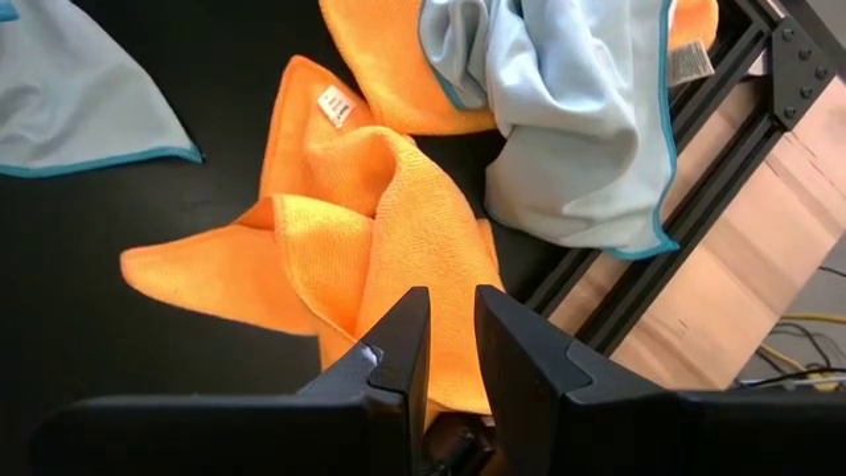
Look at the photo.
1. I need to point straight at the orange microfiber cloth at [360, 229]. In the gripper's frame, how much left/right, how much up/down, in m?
0.044 meters left and 0.023 meters down
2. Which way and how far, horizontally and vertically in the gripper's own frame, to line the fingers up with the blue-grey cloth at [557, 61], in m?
0.057 meters right and 0.063 meters up
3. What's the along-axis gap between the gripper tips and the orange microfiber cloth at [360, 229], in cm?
approx. 12.6 centimeters
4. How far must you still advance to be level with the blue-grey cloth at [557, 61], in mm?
approx. 137 millimeters
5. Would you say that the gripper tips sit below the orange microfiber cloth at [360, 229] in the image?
yes
